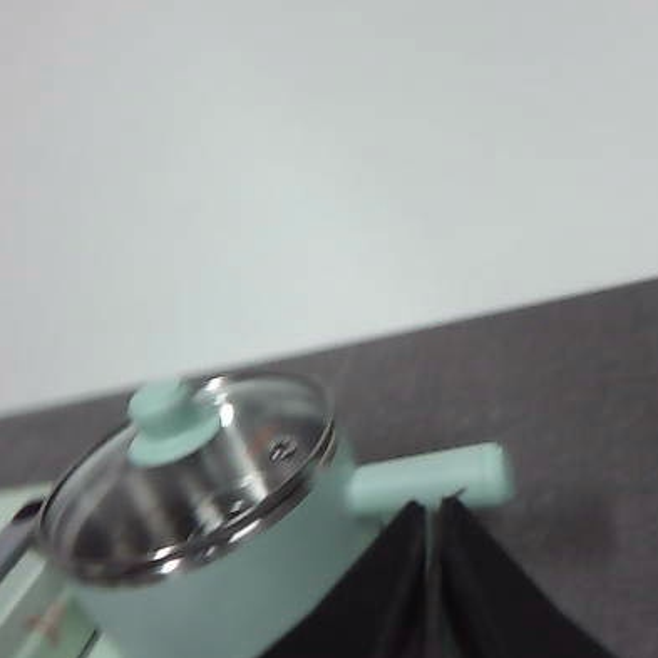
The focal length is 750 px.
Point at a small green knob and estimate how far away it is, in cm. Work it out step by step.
Location: (174, 426)
Edge pixels: (174, 380), (174, 461)
Size in the image = 461 - 380 = 81 px
Physical size ≈ 4.1 cm
Distance from the camera = focal length · physical size / size in the image = 750 · 4.1 / 81 = 38.0 cm
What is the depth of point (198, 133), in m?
0.762
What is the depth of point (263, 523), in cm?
34.1
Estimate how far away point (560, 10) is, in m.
0.673
